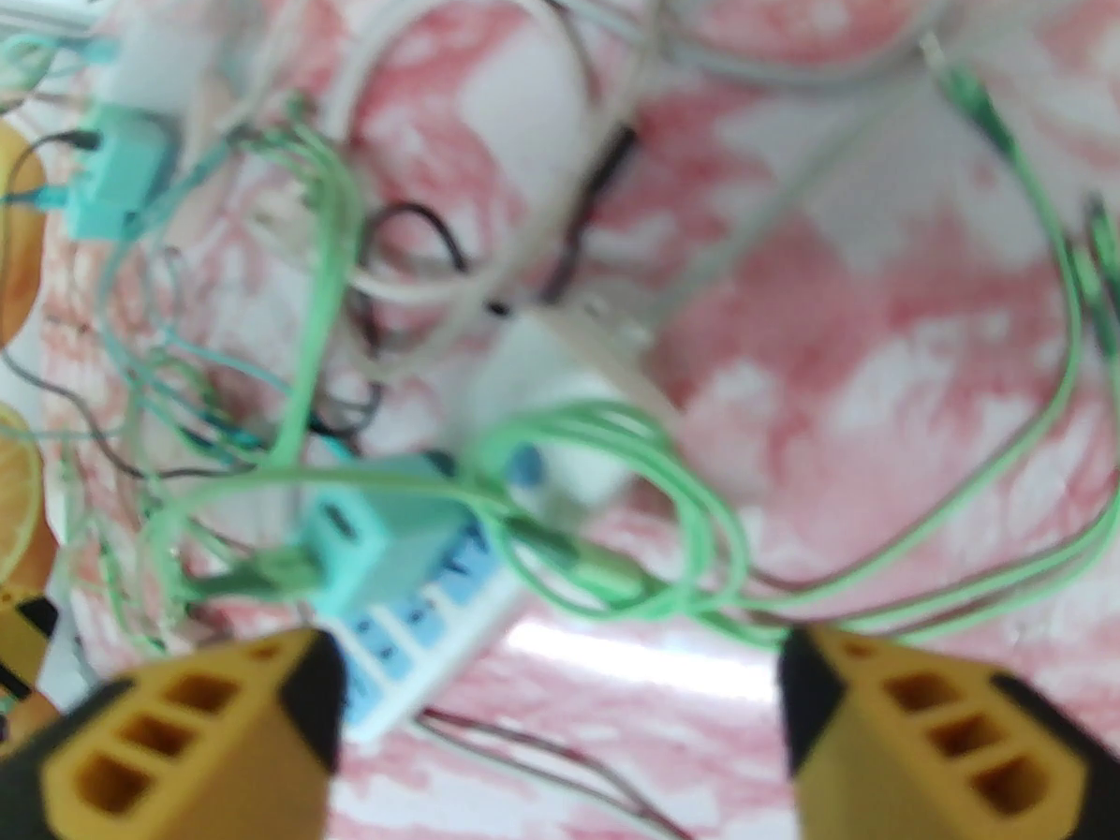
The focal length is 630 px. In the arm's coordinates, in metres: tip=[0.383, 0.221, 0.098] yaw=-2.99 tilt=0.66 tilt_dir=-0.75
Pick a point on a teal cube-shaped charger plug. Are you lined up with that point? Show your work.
Teal cube-shaped charger plug: pixel (376, 543)
Where the gripper would land, going straight down: (684, 569)
Error right in the picture ≈ -0.061 m
Error up in the picture ≈ 0.010 m
Picture right, in the arm's axes = (cos(yaw), sin(yaw)) = (cos(-2.99), sin(-2.99)) = (-0.989, -0.151)
Picture up, in the arm's axes = (-sin(yaw), cos(yaw)) = (0.151, -0.989)
Move = error right × picture right + error up × picture up = -0.061 × (-0.989, -0.151) + 0.010 × (0.151, -0.989) = (0.062, -0.001) m
Goal = tip + move = (0.383, 0.221) + (0.062, -0.001) = (0.445, 0.220) m
Length of the move = √(0.062² + (-0.001)²) = 0.062 m
Lined up (within 0.02 m)? 0.062 ≥ 0.02, so no
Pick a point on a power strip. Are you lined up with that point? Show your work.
Power strip: pixel (555, 357)
Where the gripper would land, going straight down: (684, 569)
Error right in the picture ≈ -0.035 m
Error up in the picture ≈ 0.054 m
Picture right, in the arm's axes = (cos(yaw), sin(yaw)) = (cos(-2.99), sin(-2.99)) = (-0.989, -0.151)
Picture up, in the arm's axes = (-sin(yaw), cos(yaw)) = (0.151, -0.989)
Move = error right × picture right + error up × picture up = -0.035 × (-0.989, -0.151) + 0.054 × (0.151, -0.989) = (0.043, -0.048) m
Goal = tip + move = (0.383, 0.221) + (0.043, -0.048) = (0.426, 0.173) m
Length of the move = √(0.043² + (-0.048)²) = 0.064 m
Lined up (within 0.02 m)? 0.064 ≥ 0.02, so no
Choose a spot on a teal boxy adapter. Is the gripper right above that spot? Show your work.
Teal boxy adapter: pixel (123, 174)
Where the gripper would land, going straight down: (684, 569)
Error right in the picture ≈ -0.245 m
Error up in the picture ≈ 0.145 m
Picture right, in the arm's axes = (cos(yaw), sin(yaw)) = (cos(-2.99), sin(-2.99)) = (-0.989, -0.151)
Picture up, in the arm's axes = (-sin(yaw), cos(yaw)) = (0.151, -0.989)
Move = error right × picture right + error up × picture up = -0.245 × (-0.989, -0.151) + 0.145 × (0.151, -0.989) = (0.264, -0.106) m
Goal = tip + move = (0.383, 0.221) + (0.264, -0.106) = (0.647, 0.115) m
Length of the move = √(0.264² + (-0.106)²) = 0.284 m
Lined up (within 0.02 m)? 0.284 ≥ 0.02, so no
